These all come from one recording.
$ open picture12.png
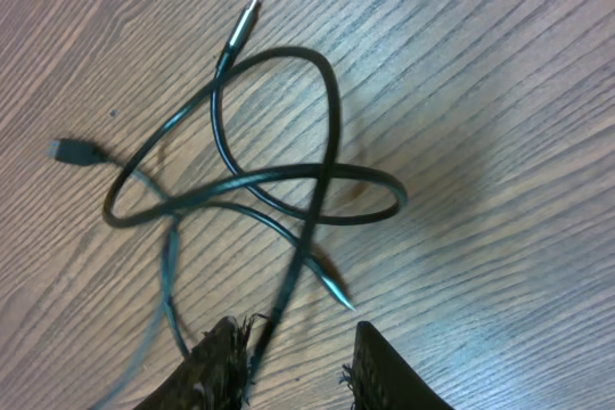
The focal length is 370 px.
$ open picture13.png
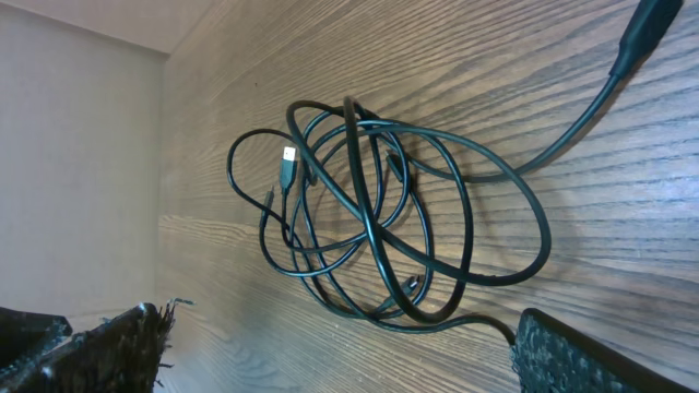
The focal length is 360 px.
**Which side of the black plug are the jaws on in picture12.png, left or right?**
Right

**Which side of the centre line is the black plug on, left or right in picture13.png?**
Right

